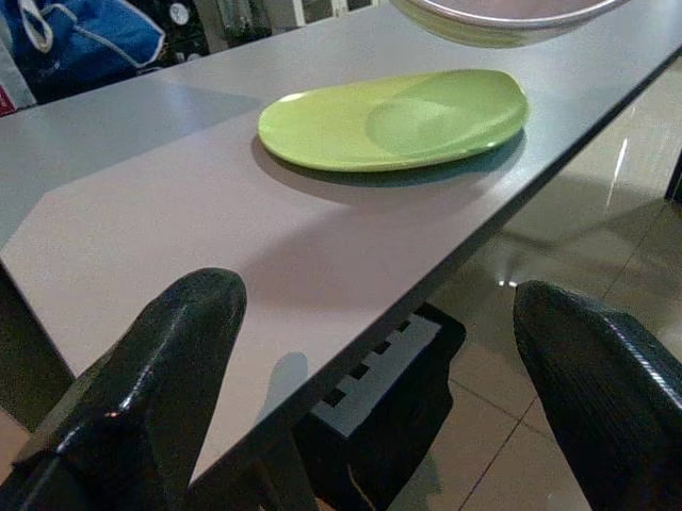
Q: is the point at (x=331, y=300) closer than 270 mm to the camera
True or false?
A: true
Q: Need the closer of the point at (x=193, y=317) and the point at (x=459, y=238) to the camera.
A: the point at (x=193, y=317)
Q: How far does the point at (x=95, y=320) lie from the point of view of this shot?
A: approx. 206 mm
